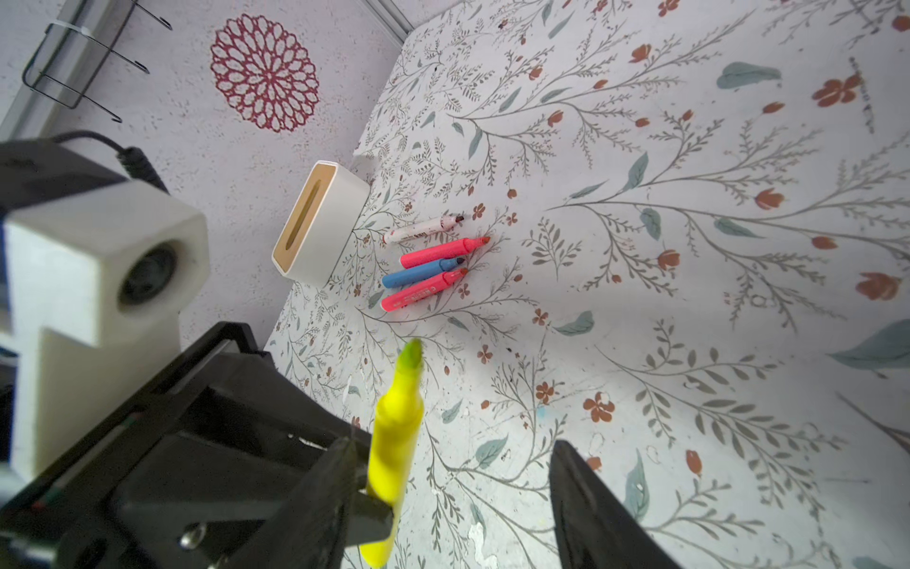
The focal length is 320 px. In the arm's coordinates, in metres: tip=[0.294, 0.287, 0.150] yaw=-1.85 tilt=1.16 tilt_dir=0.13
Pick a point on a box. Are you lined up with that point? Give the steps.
Box: at (320, 226)
Where the gripper would land if it went straight down: (607, 466)
Offset right in the picture ≈ -0.322 m
Offset up in the picture ≈ 0.299 m
Picture right, in the arm's axes = (cos(yaw), sin(yaw)) = (cos(-1.85), sin(-1.85)) = (-0.276, -0.961)
Picture up, in the arm's axes = (-sin(yaw), cos(yaw)) = (0.961, -0.276)
Move = offset right × picture right + offset up × picture up = -0.322 × (-0.276, -0.961) + 0.299 × (0.961, -0.276) = (0.376, 0.227) m
Target = tip + move = (0.294, 0.287) + (0.376, 0.227) = (0.670, 0.514) m
Distance to move = √(0.376² + 0.227²) = 0.439 m
Lined up (within 0.02 m)? 0.439 ≥ 0.02, so no
